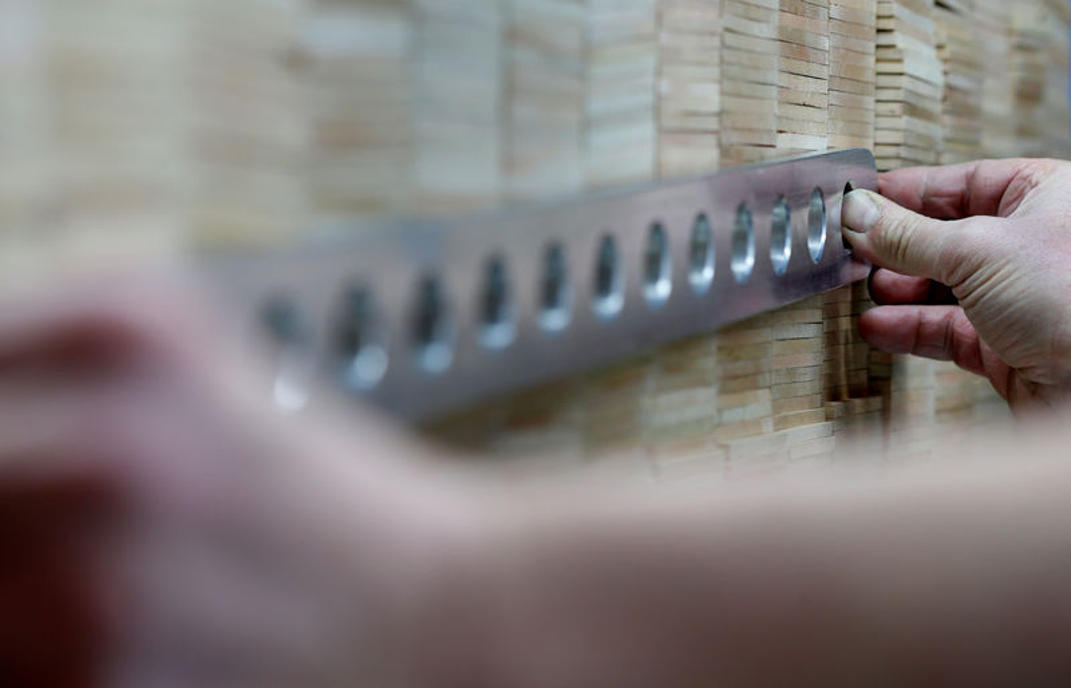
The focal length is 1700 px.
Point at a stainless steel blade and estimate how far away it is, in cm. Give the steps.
Location: (545, 284)
Edge pixels: (245, 327), (872, 188)
Apparent size = sqrt((872 - 245)**2 + (327 - 188)**2) = 642 px
Physical size ~ 24.0 cm
Depth = focal length * physical size / apparent size = 1700 * 24.0 / 642 = 63.6 cm
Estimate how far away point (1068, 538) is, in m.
0.651
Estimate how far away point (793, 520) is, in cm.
61.6
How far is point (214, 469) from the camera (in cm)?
54.6
